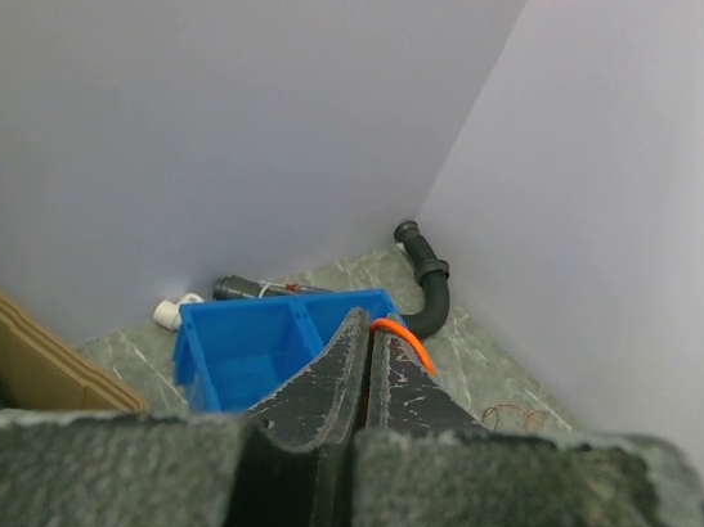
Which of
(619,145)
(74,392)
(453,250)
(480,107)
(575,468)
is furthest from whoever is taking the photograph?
(453,250)

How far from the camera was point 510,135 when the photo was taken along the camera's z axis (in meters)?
0.95

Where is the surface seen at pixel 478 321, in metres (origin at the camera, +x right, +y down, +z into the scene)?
(0.252, 0.116, 1.089)

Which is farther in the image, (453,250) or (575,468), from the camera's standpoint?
(453,250)

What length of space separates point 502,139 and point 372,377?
3.073ft

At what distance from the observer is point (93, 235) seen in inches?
26.09

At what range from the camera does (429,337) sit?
980mm

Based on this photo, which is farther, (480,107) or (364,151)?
(480,107)

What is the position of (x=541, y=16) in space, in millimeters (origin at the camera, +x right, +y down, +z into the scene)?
(304, -398, 861)

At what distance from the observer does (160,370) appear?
759 mm

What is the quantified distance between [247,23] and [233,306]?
13.40 inches

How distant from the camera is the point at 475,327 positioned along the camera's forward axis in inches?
41.18

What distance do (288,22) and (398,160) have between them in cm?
37.5

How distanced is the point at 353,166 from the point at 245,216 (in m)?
0.20

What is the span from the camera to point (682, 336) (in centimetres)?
81.6

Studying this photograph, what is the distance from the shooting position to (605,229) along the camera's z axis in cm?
86.5

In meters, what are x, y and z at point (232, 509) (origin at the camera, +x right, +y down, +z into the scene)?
(-0.008, 0.016, 0.036)

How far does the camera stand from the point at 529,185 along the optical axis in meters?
0.94

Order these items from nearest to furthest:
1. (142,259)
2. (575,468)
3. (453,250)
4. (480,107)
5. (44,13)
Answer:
(575,468) < (44,13) < (142,259) < (480,107) < (453,250)

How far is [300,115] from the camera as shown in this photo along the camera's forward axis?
739 millimetres

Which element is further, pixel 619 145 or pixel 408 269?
pixel 408 269

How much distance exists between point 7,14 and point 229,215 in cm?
36.6

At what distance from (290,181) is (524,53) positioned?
17.57 inches
